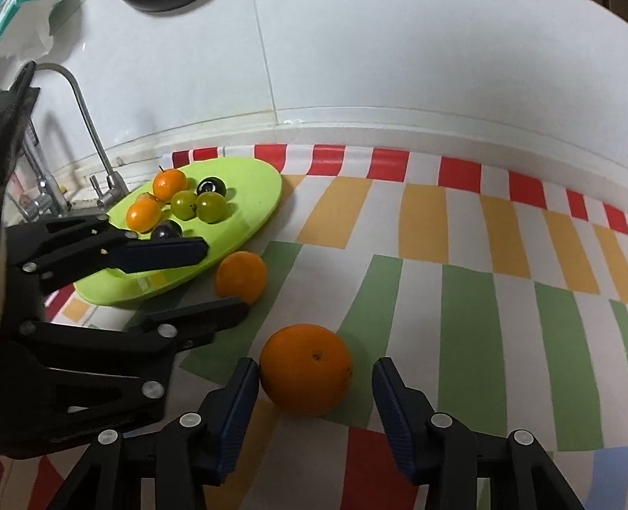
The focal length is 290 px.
In this photo, of the green plate near (258, 201) and the larger orange near (306, 368), the more distant one is the green plate.
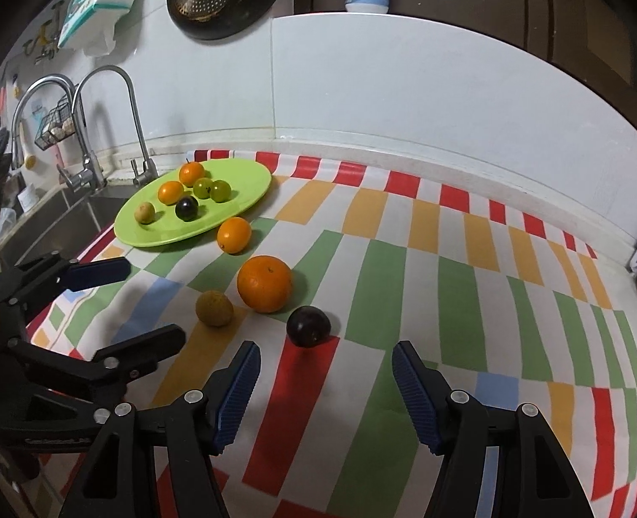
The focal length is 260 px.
In this photo, of the green plate near (247, 183) and the tan round fruit near (213, 308), the more distant one is the green plate.
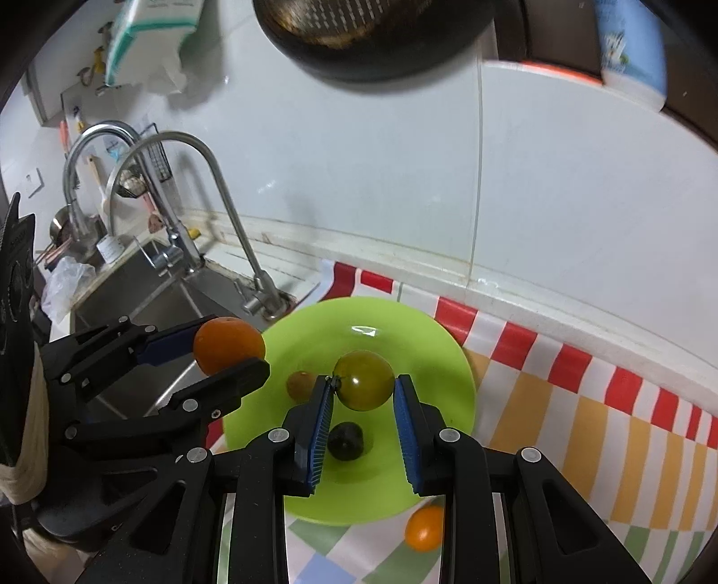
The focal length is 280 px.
In this photo, of the striped cloth near (584, 418) and the sink near (135, 292), the more distant one is the sink.
